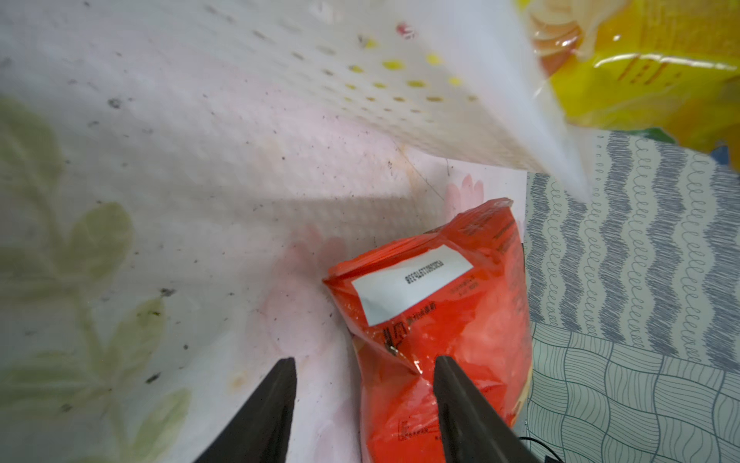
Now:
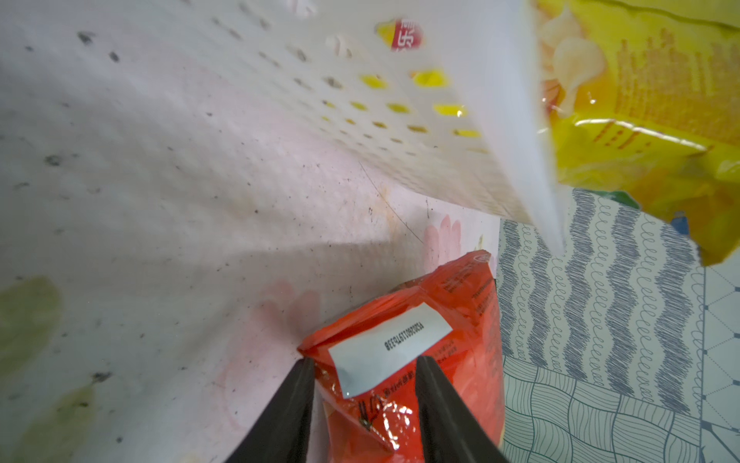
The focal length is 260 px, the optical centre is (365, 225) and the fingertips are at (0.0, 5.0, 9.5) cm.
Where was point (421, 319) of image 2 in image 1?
[440, 258]
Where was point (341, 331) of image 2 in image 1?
[363, 266]
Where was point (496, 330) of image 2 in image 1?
[520, 275]
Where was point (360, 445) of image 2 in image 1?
[388, 372]
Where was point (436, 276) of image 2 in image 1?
[455, 223]
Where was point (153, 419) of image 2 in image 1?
[211, 334]
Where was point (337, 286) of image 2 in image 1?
[361, 235]
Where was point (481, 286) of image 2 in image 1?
[503, 227]
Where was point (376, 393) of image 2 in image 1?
[400, 321]
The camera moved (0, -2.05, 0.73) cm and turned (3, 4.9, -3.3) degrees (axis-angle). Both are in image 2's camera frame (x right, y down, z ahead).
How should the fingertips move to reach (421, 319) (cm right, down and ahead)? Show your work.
In image 1: (440, 258)
Lens distortion: small, but non-square pixels can throw off triangulation
Estimated depth ≈ 13.2 cm
Right of the camera ≈ 2.8 cm
Down from the camera ≈ 4.5 cm
Offset = (right, down, depth) - fingertips = (2.8, 4.5, 13.2) - (0.0, 5.0, 9.5) = (2.8, -0.5, 3.7) cm
Between the fingers? no
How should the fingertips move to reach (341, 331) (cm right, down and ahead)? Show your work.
In image 1: (363, 266)
Lens distortion: small
Corrected for the turn = (363, 266) rotated by (-3, -4.9, 3.3) degrees = (338, 279)
Shift in y = 279 - 331 = -52 px
Pixels from centre = 279 - 225 = 54 px
Depth = (focal length · move down - pixels from centre · move ahead) / shift = (260 · (-2.05) - 54 · 0.73) / (-52) = (-533 - 39.42) / (-52) = -572.42 / (-52) = 11.0 cm
Right of the camera ≈ -1.0 cm
Down from the camera ≈ 4.2 cm
Offset = (right, down, depth) - fingertips = (-1.0, 4.2, 11.0) - (0.0, 5.0, 9.5) = (-1.0, -0.8, 1.5) cm
Between the fingers? no
